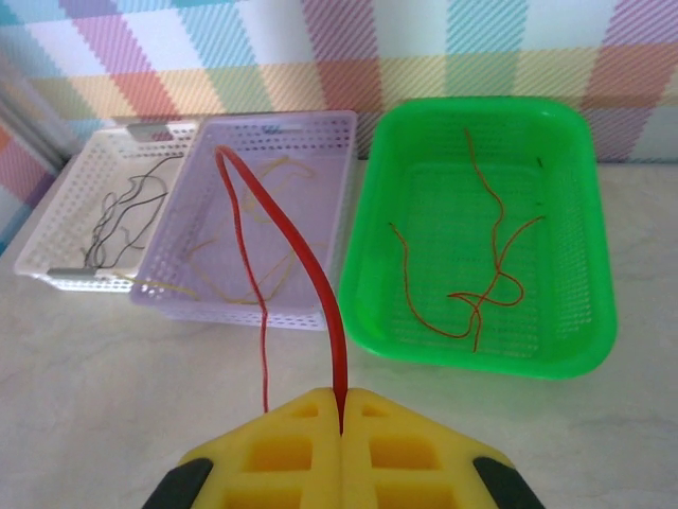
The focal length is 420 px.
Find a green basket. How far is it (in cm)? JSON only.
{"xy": [422, 188], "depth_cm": 61.8}
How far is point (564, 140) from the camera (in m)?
0.53
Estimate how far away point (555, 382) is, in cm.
45.0
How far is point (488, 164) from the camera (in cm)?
61.4
